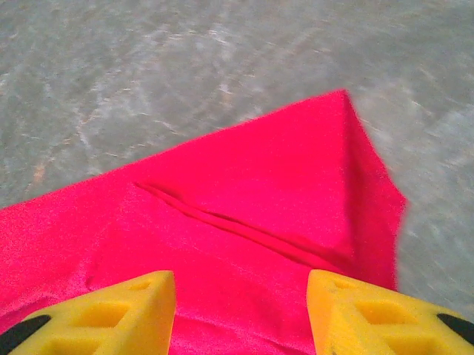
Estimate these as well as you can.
[request] L/R offset to the red cloth at 274,197 from the tips? [cm] A rough figure will do. Number only. Count right as positive.
[reply] 2
[request] Distance the end effector must still advance to draw even with the red cloth at 274,197? [cm] A rough figure will do. Number only.
[reply] 10
